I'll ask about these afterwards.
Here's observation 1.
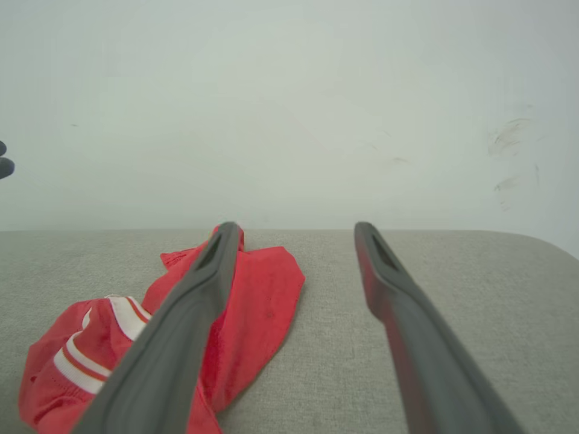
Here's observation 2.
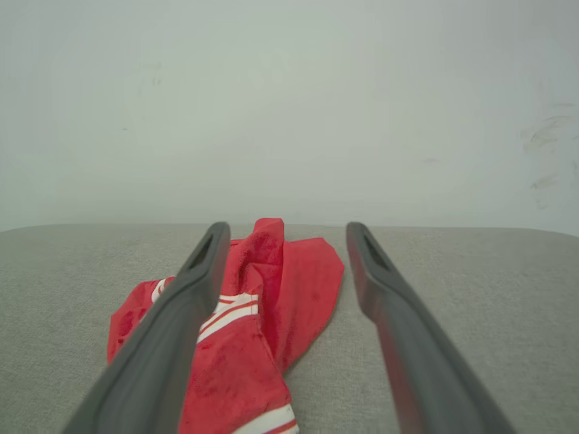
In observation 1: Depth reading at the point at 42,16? 0.522 m
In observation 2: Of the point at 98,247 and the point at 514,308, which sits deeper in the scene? The point at 98,247
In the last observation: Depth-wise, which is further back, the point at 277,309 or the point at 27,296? The point at 27,296
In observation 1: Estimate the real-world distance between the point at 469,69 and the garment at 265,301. 0.514 m
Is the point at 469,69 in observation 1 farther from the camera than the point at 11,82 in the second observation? No
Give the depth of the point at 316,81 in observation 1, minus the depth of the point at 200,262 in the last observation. 0.432 m
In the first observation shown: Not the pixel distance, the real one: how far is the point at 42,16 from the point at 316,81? 0.525 m
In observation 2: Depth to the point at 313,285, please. 0.292 m
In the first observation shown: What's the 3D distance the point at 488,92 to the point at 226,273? 0.595 m
